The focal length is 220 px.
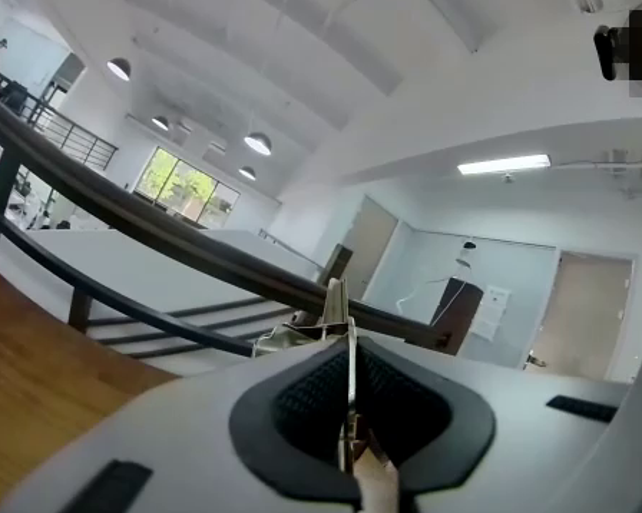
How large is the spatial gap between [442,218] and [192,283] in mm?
3807

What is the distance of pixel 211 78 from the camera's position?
3.94 metres

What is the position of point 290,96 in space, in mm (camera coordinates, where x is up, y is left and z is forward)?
(3205, 712, 3716)

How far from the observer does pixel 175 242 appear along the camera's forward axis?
0.44 meters

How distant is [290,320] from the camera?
2.27 meters

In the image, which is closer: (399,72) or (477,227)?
(399,72)

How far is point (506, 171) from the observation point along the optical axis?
77.49 inches

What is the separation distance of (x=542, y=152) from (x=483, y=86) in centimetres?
79.0

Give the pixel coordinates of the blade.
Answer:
(337, 300)

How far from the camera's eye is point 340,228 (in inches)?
136.77

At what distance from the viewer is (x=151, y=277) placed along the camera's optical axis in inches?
66.01

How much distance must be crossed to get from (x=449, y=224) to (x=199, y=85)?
679.1 cm

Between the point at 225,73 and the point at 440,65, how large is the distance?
172.79 inches

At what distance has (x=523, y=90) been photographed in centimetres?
78.4

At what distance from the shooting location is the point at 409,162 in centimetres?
173.8

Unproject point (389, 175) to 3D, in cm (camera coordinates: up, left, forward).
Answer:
(88.3, -73.5, 217.3)

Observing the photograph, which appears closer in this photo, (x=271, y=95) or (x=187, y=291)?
(x=187, y=291)

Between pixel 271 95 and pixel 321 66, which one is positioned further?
pixel 271 95
